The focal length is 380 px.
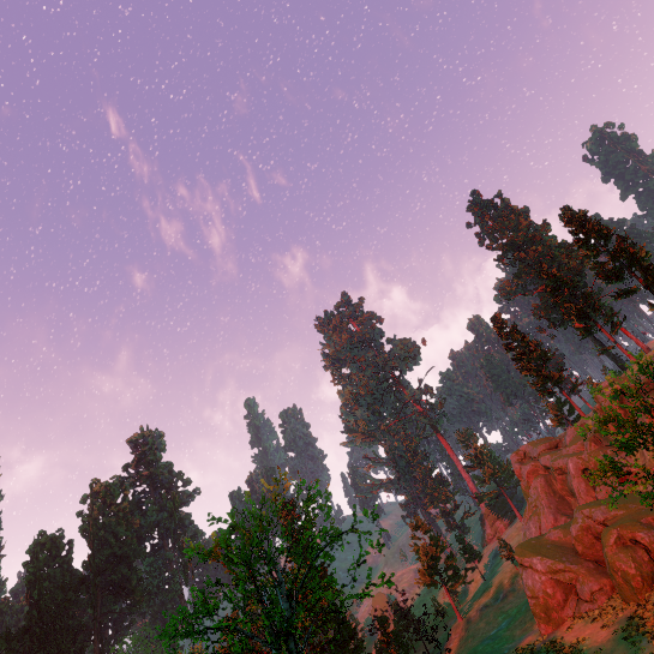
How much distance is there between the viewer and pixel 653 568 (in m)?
23.9

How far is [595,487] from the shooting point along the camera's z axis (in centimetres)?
3579

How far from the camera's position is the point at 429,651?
49120 mm

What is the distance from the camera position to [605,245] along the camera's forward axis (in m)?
37.9

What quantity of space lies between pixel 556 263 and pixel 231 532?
57476 mm

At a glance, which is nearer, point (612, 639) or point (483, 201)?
point (612, 639)

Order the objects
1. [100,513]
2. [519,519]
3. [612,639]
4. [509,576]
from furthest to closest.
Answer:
1. [100,513]
2. [519,519]
3. [509,576]
4. [612,639]

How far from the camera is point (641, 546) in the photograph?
81.6ft

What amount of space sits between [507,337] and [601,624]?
107 ft

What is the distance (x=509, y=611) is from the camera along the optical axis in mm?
37460

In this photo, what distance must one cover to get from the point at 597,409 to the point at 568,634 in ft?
62.6

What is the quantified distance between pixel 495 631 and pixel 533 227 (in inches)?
2166

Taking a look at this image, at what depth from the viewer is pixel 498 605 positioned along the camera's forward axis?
41.4 m

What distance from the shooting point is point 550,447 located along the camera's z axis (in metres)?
44.8

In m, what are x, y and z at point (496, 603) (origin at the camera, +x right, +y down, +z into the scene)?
(18.54, 30.20, 42.23)

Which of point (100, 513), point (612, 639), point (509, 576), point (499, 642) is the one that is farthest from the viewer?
point (100, 513)

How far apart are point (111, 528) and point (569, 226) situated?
87.0 meters

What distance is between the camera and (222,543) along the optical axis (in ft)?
66.5

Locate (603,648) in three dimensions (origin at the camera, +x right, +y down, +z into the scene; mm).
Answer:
(15775, 18359, 22000)

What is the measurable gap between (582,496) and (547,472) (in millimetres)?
7854

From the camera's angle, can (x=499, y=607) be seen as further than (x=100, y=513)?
No

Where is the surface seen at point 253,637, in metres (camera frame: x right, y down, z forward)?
(-4.16, 17.61, 21.99)
